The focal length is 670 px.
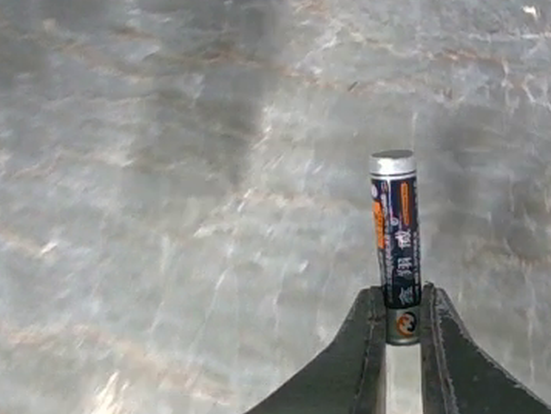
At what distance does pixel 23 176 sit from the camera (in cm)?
20.3

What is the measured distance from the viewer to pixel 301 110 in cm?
17.5

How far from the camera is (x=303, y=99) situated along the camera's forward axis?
0.572 ft

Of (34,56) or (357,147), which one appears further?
(34,56)

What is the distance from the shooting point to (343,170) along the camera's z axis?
175mm

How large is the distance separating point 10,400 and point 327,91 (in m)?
0.139

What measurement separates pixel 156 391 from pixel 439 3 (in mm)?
137

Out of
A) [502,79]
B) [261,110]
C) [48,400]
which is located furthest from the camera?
[48,400]

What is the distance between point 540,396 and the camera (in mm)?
173

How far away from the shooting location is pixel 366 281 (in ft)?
0.592

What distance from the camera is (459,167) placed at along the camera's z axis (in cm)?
16.6

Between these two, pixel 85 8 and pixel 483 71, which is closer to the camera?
pixel 483 71

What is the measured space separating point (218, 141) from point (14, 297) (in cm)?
8.0

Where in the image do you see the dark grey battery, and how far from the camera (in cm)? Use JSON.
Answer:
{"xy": [394, 232], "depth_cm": 13.4}

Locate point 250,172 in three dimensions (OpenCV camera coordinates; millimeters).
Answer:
(-6, -9, 183)

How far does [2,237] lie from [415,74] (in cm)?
12.7

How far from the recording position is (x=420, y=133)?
0.167 meters

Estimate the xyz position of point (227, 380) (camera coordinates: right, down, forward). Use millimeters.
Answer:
(-13, 51, 200)
